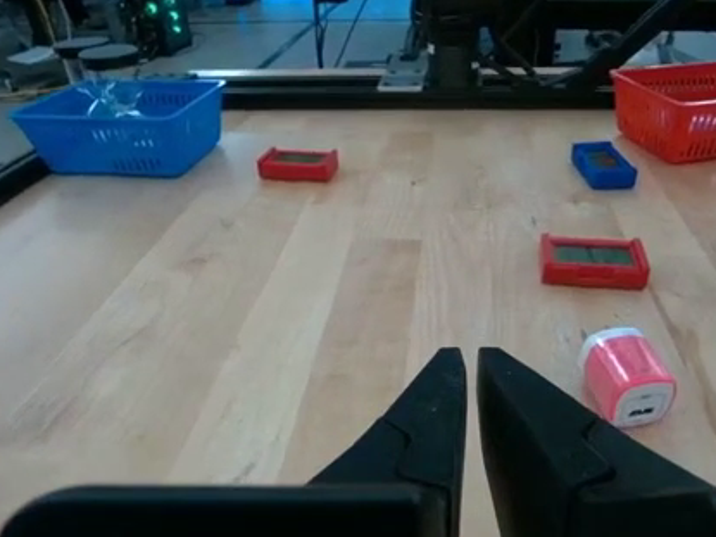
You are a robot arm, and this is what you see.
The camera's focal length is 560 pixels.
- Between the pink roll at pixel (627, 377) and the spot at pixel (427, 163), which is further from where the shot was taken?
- the spot at pixel (427, 163)
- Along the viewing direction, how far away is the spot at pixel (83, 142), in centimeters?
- Roughly 50.7 cm from the viewpoint.
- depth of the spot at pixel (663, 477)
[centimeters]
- About 5.6 cm.
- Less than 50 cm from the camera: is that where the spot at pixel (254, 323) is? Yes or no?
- Yes.
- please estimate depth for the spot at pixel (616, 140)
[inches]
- Close to 20.1 in.
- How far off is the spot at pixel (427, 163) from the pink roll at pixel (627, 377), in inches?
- Best guess: 12.1 in.
